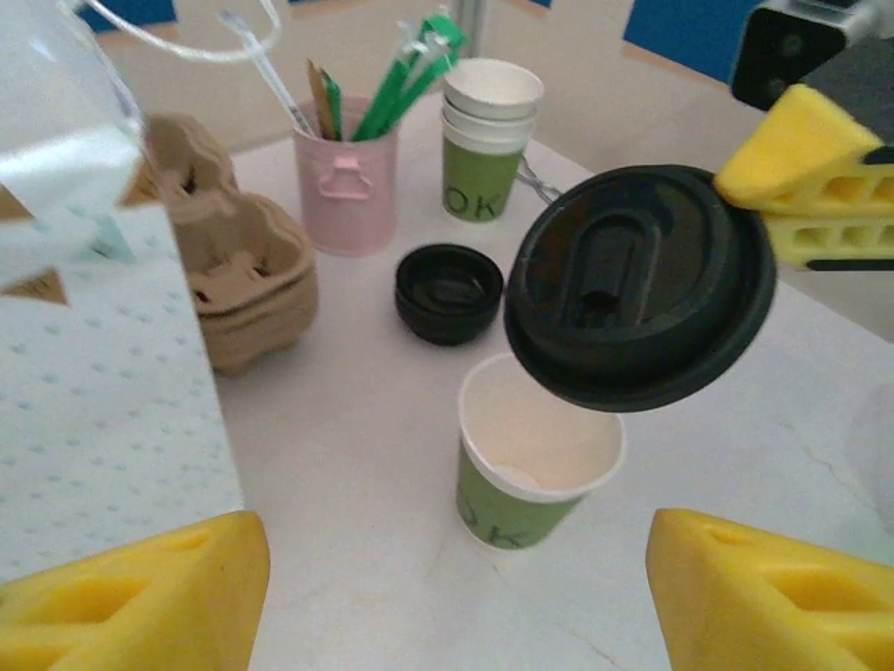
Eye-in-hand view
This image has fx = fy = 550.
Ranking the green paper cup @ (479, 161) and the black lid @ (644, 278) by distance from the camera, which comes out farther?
The green paper cup
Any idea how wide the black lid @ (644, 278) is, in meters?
0.079 m
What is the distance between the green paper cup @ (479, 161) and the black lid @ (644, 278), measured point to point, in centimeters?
36.2 cm
